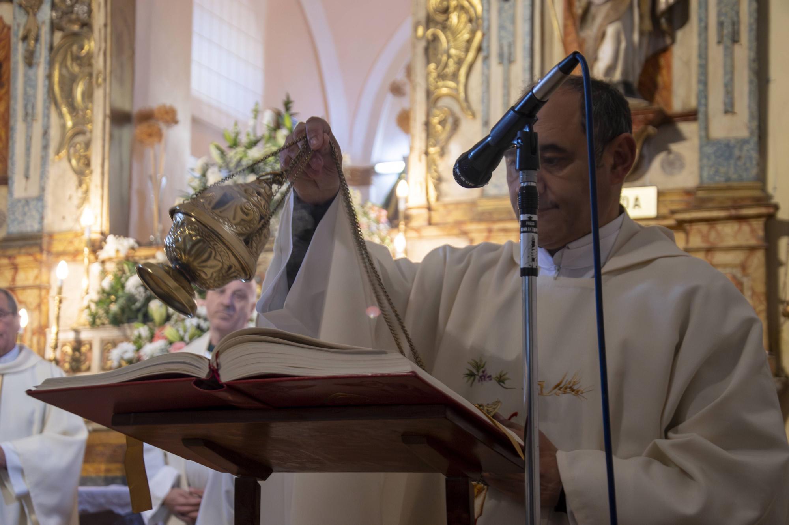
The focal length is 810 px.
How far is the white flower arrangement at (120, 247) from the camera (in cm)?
679.3
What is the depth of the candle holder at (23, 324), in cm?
621.1
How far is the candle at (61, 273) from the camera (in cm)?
623.8
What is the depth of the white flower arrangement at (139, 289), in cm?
627.7
